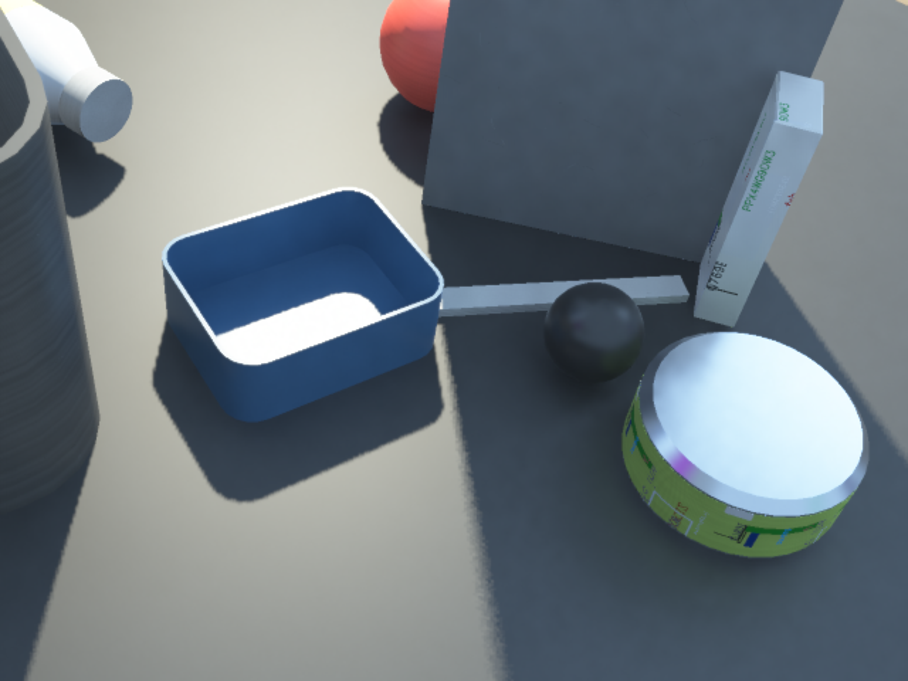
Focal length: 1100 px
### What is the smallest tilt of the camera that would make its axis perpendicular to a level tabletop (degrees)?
43°

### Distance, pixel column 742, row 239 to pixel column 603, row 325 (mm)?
74 mm

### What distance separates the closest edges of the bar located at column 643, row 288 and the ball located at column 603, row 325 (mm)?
16 mm

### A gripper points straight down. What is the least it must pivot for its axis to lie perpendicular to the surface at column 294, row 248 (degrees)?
90°

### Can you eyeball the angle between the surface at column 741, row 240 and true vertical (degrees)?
0°

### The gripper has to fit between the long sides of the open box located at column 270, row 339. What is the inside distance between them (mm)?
70 mm

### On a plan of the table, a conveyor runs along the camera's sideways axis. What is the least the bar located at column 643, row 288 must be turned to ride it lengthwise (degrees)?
12°

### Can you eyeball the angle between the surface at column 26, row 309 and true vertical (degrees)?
0°

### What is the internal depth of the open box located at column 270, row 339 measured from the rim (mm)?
31 mm

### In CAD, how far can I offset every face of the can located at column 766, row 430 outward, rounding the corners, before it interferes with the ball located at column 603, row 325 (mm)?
8 mm

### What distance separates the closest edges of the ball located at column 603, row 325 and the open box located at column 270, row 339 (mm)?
42 mm

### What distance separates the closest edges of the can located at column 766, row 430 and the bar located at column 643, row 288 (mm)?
46 mm

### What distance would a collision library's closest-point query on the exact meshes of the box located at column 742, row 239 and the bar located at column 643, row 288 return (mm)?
4 mm

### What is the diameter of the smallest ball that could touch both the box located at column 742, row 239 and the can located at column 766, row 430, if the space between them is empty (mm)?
35 mm

